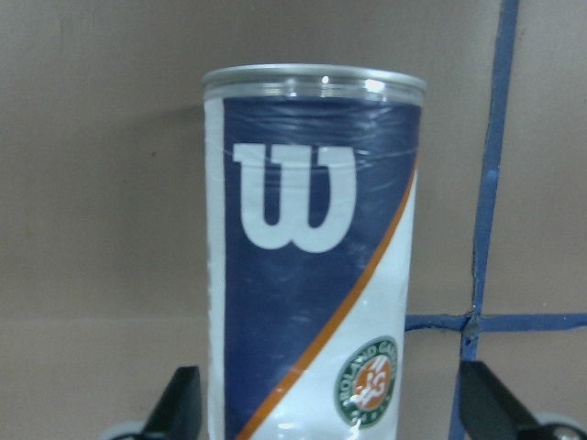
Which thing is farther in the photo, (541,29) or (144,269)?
(541,29)

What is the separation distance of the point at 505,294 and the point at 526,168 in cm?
6.9

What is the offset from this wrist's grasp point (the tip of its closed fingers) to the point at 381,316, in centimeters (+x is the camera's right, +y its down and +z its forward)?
(1.5, -2.9, -2.7)

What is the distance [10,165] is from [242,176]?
11.0cm

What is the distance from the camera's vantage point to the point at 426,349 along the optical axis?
0.224 metres

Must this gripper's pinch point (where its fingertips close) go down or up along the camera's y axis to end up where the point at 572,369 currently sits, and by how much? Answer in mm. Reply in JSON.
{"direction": "down", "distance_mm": 30}

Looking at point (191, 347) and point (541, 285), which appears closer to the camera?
point (191, 347)

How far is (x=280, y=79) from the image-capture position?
0.113 metres

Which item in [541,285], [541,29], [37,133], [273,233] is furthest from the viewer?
[541,285]

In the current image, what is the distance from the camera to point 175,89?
0.178m

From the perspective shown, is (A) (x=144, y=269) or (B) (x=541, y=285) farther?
(B) (x=541, y=285)

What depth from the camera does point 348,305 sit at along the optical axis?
0.128 m

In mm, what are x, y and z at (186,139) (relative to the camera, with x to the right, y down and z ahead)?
(-48, -33, 182)

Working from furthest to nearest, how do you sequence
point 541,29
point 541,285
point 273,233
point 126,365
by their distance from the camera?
point 541,285, point 541,29, point 126,365, point 273,233

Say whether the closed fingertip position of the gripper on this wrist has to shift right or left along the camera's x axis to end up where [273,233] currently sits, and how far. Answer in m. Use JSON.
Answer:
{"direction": "left", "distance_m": 0.018}

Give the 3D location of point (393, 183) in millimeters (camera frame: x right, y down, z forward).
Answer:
(28, -10, 125)

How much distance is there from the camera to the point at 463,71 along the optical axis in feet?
0.671

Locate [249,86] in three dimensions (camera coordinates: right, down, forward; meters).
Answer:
(-0.013, -0.035, 0.115)

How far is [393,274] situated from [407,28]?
124 millimetres

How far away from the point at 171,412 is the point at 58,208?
0.104 m

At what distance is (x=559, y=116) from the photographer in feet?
0.722

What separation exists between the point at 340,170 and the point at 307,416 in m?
0.076

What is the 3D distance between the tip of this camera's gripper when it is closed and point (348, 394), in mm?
27

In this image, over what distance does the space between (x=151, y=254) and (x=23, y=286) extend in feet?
0.174

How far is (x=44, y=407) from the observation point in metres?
0.185

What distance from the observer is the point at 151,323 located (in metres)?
0.190

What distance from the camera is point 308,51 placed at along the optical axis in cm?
18.7
